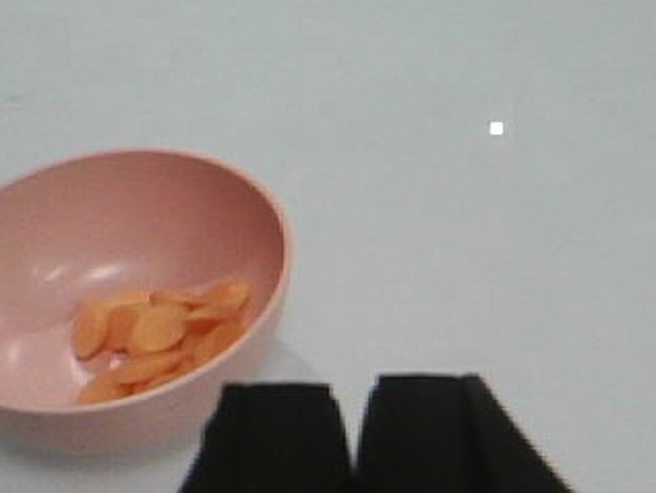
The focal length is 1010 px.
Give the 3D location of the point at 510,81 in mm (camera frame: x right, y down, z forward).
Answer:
(97, -88, 535)

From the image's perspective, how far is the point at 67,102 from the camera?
21.60 inches

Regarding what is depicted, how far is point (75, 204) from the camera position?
41.0 centimetres

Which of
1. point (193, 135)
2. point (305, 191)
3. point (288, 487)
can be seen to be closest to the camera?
point (288, 487)

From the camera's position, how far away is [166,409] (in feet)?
1.08

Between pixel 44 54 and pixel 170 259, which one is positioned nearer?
pixel 170 259

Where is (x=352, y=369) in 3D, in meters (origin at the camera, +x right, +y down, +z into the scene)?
(0.010, 0.047, 0.395)

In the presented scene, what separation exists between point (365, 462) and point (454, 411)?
12 millimetres

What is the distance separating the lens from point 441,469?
102 mm

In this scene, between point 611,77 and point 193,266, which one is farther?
point 611,77

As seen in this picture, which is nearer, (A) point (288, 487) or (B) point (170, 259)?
(A) point (288, 487)

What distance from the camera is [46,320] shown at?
40.3cm

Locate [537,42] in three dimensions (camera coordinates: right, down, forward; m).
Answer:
(0.118, -0.115, 0.563)

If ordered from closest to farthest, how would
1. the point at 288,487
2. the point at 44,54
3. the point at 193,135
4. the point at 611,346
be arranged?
the point at 288,487 < the point at 611,346 < the point at 193,135 < the point at 44,54

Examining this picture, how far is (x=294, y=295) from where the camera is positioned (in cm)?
42.6

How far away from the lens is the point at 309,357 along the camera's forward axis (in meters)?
0.40

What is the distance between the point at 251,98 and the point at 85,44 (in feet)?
0.40

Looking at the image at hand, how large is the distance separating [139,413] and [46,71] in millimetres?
308

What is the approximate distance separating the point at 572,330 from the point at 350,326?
8.8cm

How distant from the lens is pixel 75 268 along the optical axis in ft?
1.35

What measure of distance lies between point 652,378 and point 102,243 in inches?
8.77

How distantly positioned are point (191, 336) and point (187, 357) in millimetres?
14

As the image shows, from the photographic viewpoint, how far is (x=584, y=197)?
46.4 cm
